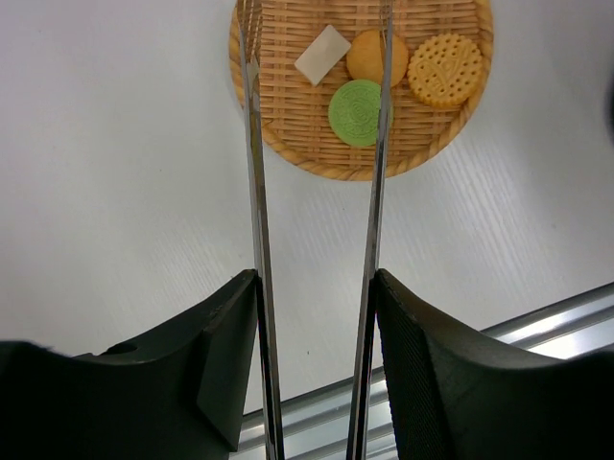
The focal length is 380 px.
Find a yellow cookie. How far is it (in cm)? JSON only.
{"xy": [366, 52], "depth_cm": 25.7}
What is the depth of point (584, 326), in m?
0.291
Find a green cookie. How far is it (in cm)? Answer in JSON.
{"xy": [355, 103], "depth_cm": 25.6}
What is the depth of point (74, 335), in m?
0.323
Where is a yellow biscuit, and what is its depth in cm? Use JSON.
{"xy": [444, 71], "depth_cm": 24.5}
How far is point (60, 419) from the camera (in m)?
0.042
